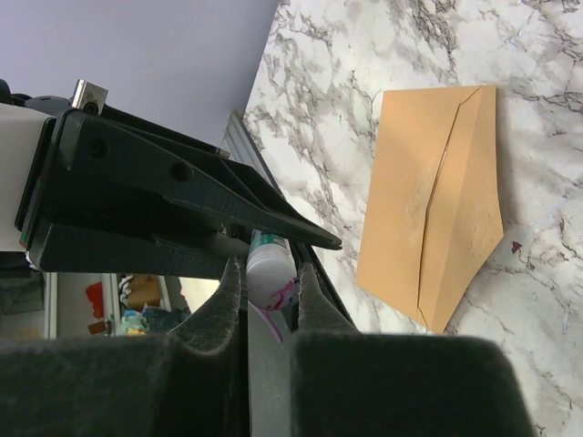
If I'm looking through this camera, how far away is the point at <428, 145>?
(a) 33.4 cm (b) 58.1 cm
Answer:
a
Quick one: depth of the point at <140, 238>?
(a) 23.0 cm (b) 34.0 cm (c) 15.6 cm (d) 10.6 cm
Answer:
c
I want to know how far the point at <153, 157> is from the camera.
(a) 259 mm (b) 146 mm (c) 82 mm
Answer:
b
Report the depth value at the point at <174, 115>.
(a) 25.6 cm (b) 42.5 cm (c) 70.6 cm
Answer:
c
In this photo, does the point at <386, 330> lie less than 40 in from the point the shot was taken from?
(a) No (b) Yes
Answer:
b
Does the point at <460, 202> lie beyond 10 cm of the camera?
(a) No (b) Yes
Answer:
b
